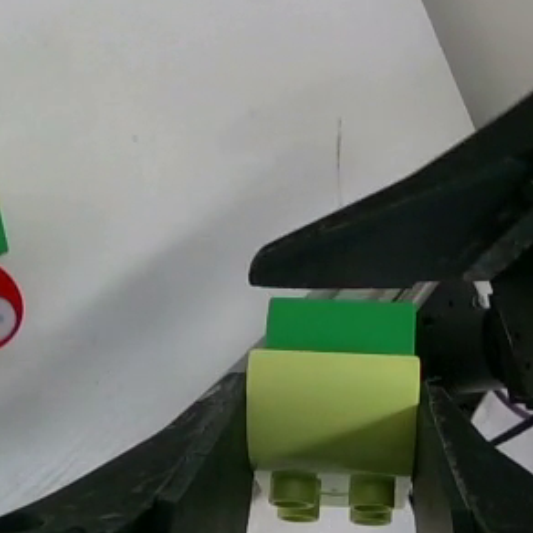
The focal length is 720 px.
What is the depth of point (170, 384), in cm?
38.1
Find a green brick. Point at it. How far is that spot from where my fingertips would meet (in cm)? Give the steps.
Where the fingertips would meet: pixel (332, 397), depth ~ 14.9 cm
Green brick: pixel (302, 323), depth ~ 15.0 cm
Forward = object depth - fingertip depth = 15.0 - 14.9 = 0.1 cm
Right of the fingertips ~ -0.6 cm
Down from the fingertips ~ -1.5 cm
Total distance = sqrt(forward**2 + right**2 + down**2) = sqrt(0.1**2 + (-0.6)**2 + (-1.5)**2) = 1.6 cm
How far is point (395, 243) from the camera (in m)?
0.180
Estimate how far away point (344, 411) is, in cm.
13.4
